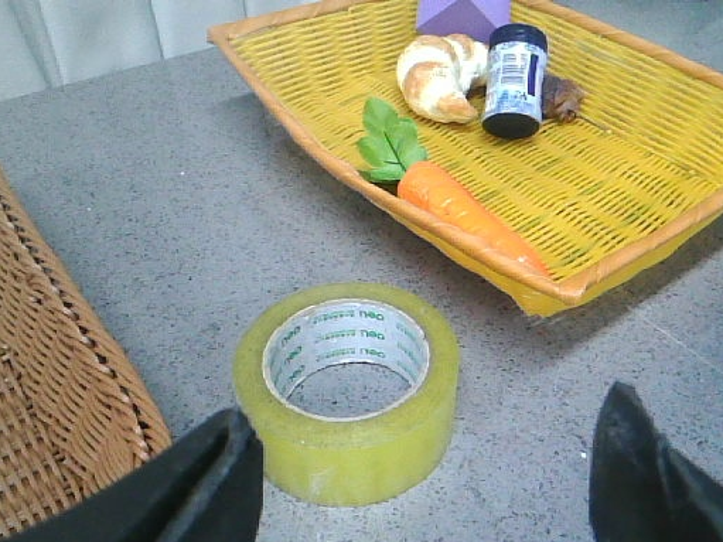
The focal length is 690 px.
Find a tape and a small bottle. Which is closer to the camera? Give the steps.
Tape: pixel (365, 459), depth ~ 31.1 cm
Small bottle: pixel (517, 60), depth ~ 54.3 cm
Compare the depths: 31.1 < 54.3
Answer: tape
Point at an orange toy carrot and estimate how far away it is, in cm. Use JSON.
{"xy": [391, 147], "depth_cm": 48.9}
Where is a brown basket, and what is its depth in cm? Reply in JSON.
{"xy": [74, 418], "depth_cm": 32.3}
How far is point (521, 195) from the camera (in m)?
0.510
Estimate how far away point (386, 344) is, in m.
0.387
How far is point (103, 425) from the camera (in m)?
0.303
